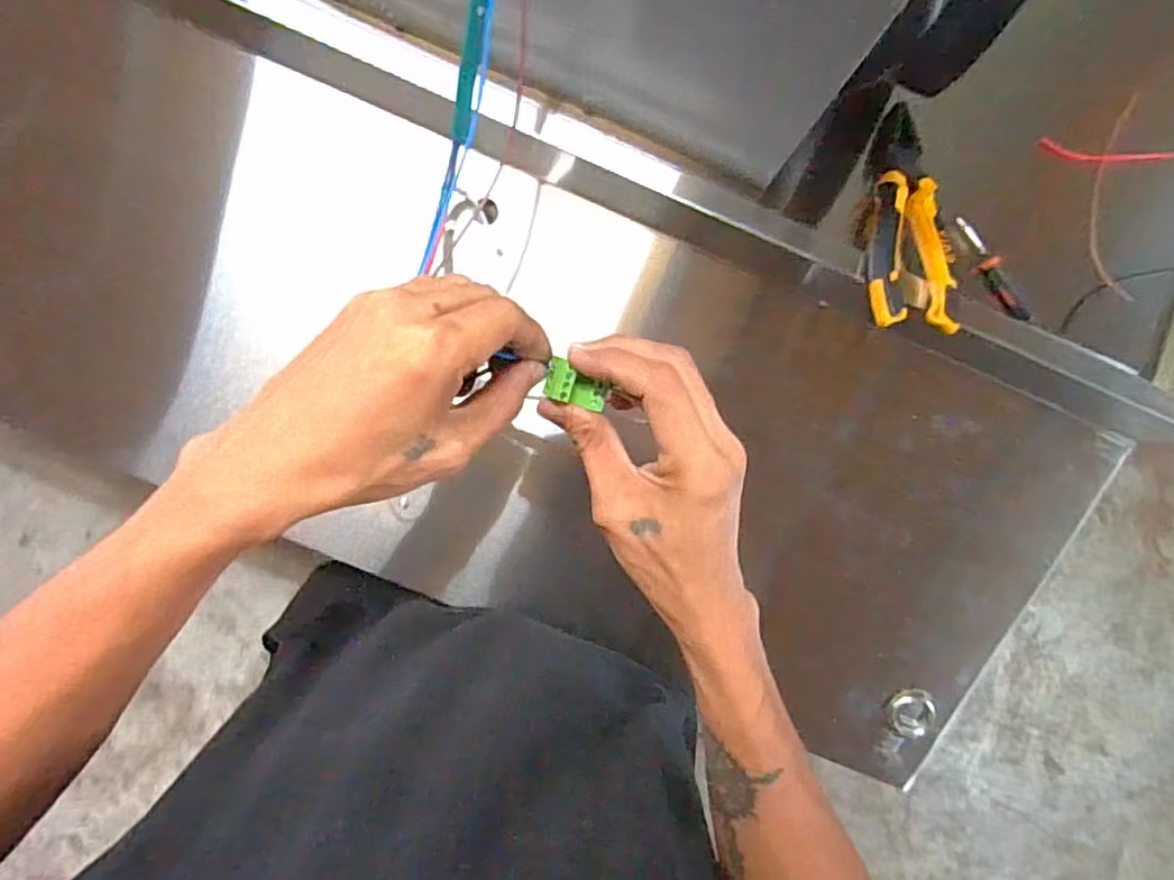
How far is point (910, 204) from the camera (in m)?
0.423
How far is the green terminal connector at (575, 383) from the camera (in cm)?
33.2
